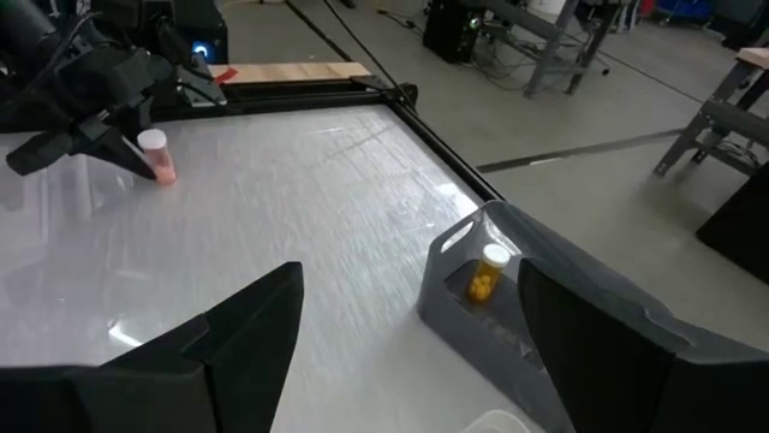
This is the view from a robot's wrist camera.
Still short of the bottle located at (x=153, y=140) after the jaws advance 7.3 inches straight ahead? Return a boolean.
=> true
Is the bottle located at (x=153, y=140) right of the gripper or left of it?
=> left
